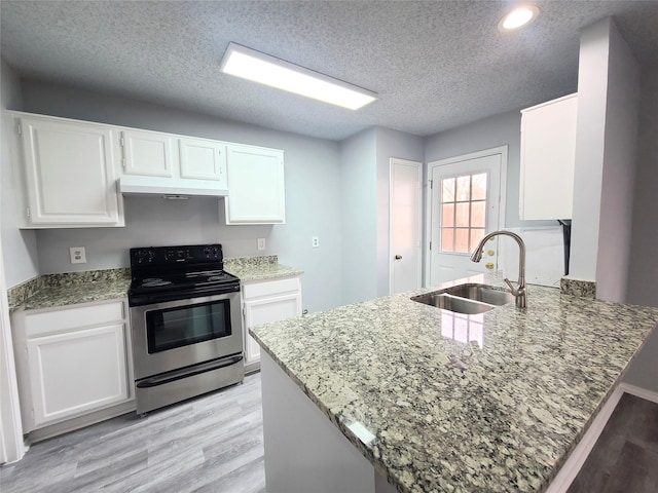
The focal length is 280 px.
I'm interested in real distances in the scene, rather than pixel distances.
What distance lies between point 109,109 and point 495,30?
110 inches

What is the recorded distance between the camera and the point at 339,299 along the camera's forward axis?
3.67m

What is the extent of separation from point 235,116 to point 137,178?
1091 mm

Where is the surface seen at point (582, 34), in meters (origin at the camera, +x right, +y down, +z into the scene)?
(1.42, -1.19, 1.58)

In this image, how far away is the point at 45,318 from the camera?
171 cm

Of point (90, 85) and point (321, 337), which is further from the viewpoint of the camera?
point (90, 85)

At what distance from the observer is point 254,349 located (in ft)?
8.21

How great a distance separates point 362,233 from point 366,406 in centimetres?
268

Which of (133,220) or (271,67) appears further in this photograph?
(133,220)

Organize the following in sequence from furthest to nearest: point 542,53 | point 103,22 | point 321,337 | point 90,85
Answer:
point 90,85
point 542,53
point 103,22
point 321,337

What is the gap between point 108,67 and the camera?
189 cm

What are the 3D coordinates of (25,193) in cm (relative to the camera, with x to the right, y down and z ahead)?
(-199, -35, 185)

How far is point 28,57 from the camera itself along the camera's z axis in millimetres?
1764

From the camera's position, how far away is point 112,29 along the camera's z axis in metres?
1.54

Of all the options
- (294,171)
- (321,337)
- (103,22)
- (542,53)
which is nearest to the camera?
(321,337)

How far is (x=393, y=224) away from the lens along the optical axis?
3242mm

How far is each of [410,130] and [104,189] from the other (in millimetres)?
2979

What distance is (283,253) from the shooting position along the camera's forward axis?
127 inches

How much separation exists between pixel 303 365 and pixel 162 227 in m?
2.23

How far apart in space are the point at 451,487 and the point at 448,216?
314cm

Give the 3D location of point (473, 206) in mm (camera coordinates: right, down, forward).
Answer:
(1559, -427, 3049)

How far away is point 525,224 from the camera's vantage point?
265 centimetres

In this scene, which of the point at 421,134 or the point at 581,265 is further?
the point at 421,134
